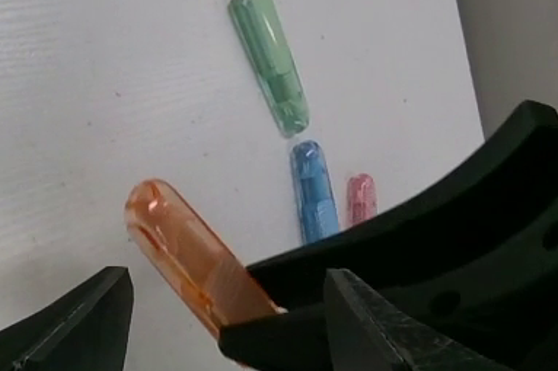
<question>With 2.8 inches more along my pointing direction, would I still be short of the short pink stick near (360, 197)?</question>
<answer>Yes.</answer>
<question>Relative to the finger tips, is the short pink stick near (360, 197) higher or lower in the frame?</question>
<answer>Higher.</answer>
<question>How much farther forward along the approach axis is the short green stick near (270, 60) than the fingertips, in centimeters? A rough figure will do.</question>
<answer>18 centimeters.</answer>
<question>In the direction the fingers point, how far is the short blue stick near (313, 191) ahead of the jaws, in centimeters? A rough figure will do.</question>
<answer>14 centimeters.</answer>
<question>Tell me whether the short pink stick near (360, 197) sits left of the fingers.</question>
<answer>No.</answer>
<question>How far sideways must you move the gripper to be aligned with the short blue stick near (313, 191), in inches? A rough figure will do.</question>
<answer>Right: 2 inches.</answer>
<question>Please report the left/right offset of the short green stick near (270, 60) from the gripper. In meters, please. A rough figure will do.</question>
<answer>Right: 0.02 meters.</answer>
